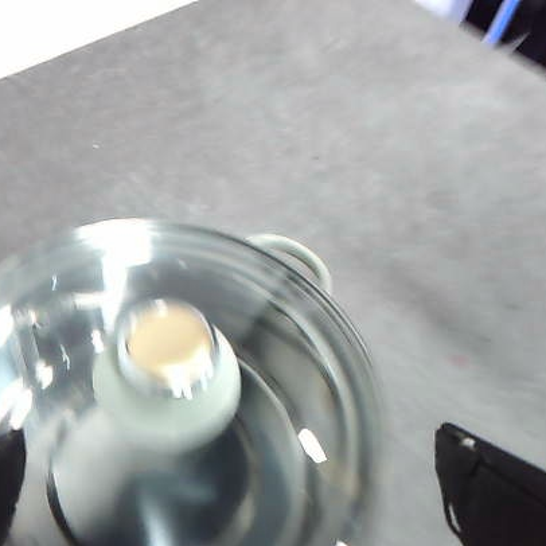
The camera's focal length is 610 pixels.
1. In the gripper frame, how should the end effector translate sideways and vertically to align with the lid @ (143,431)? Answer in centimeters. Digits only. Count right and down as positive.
[-4.1, 7.3]
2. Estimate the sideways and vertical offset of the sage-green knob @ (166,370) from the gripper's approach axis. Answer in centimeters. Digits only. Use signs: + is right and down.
[-2.9, 4.2]
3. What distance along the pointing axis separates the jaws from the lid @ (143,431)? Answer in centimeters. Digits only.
13.2
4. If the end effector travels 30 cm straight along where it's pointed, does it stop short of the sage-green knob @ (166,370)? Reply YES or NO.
NO.
